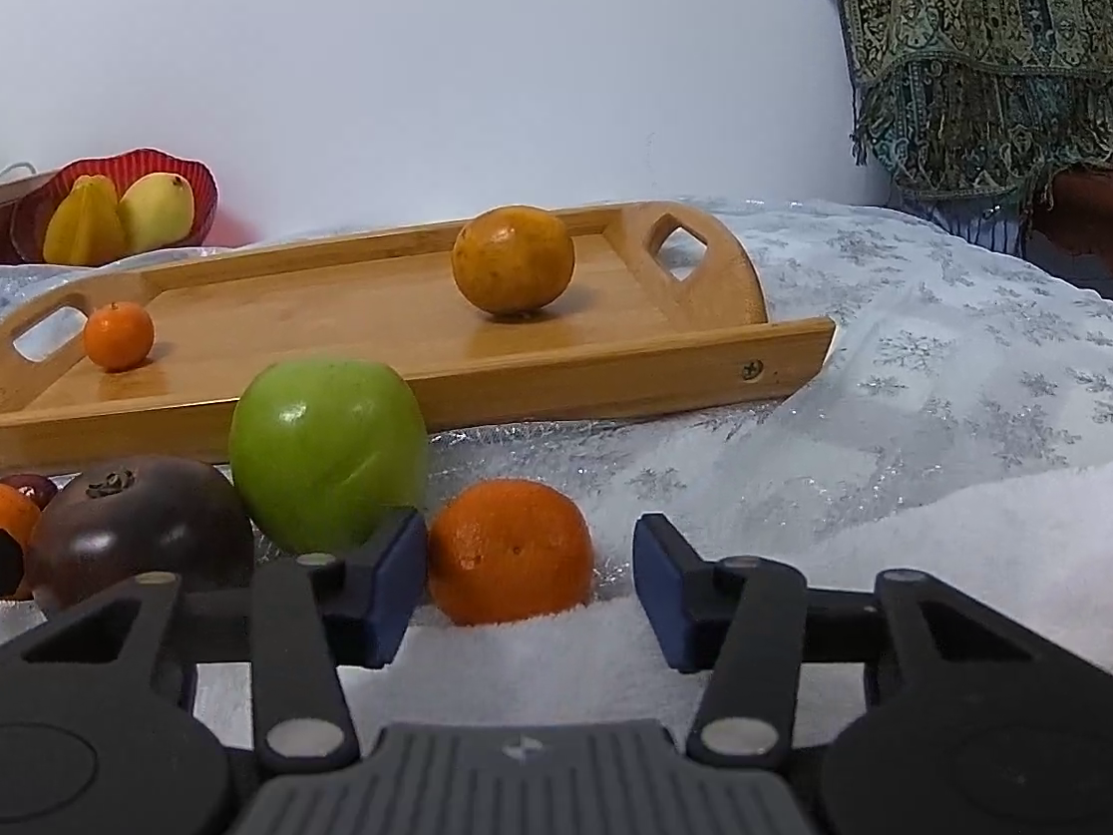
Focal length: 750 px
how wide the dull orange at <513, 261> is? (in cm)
5.3
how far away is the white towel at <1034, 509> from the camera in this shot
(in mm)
148
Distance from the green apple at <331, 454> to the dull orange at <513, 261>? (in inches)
5.7
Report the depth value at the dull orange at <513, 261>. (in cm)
30.6
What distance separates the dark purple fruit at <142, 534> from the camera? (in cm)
15.5
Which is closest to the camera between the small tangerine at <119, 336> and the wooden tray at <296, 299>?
small tangerine
